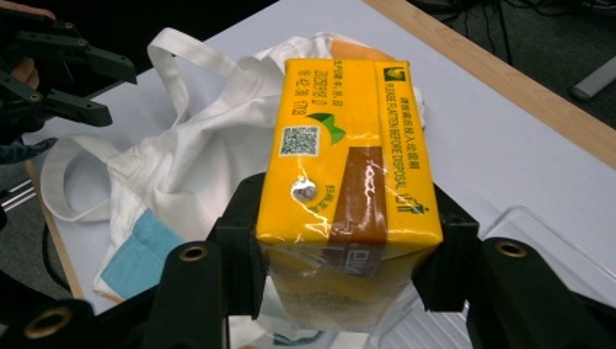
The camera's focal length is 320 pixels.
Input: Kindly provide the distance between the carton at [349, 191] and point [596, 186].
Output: Roughly 0.389 m in a straight line.
